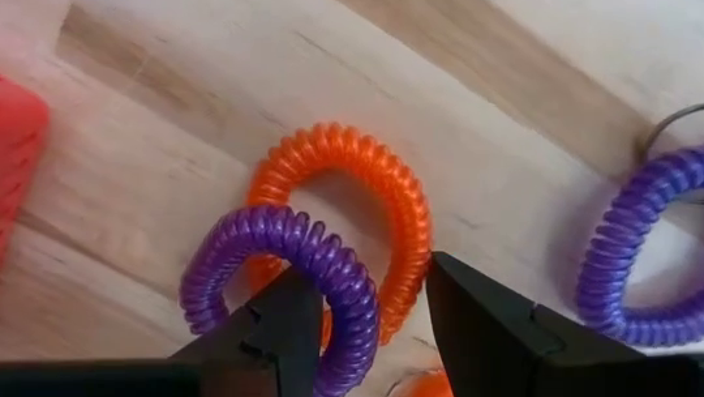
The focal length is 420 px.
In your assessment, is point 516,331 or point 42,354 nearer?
point 516,331

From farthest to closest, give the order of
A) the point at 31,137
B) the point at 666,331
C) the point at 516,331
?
the point at 666,331 → the point at 31,137 → the point at 516,331

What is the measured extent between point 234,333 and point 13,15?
0.295 feet

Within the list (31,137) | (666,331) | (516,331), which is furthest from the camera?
(666,331)

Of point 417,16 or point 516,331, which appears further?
point 417,16

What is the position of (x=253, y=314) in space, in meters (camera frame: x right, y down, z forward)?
(-0.016, 0.019, 0.070)

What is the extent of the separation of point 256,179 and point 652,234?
102 millimetres

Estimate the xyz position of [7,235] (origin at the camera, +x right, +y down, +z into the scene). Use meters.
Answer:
(-0.089, 0.010, 0.106)

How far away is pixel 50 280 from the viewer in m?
0.115

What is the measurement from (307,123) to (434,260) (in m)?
0.045

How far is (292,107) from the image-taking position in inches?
3.92

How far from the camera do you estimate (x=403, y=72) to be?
9.7 cm

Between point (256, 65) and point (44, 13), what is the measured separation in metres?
0.049

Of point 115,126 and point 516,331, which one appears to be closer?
point 516,331

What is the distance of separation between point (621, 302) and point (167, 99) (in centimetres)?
12.3

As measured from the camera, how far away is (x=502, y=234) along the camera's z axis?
0.362 ft

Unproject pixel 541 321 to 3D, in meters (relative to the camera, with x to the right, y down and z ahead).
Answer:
(0.031, 0.020, 0.071)

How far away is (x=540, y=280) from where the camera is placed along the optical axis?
115 mm

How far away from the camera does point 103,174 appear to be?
0.105 metres

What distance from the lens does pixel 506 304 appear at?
77 millimetres

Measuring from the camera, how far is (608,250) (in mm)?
104

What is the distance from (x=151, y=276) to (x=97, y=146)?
37 mm

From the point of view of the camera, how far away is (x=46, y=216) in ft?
0.357
